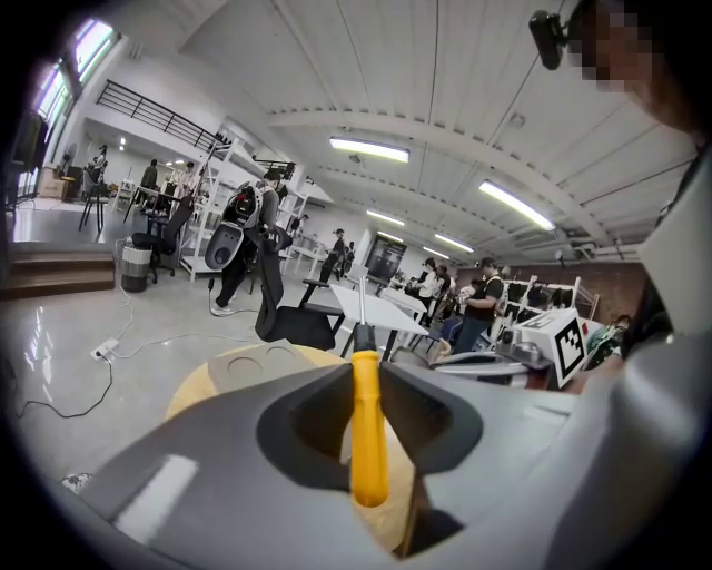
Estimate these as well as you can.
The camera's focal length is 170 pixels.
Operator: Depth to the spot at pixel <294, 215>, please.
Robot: It's about 340.2 cm away.
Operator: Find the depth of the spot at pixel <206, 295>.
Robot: Approximately 164.7 cm.
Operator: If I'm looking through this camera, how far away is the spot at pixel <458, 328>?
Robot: It's 226.2 cm away.
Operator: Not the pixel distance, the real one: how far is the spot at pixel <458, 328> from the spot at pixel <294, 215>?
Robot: Roughly 382.2 cm in a straight line.
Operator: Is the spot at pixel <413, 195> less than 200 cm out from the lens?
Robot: no
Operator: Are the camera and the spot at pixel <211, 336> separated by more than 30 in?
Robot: yes
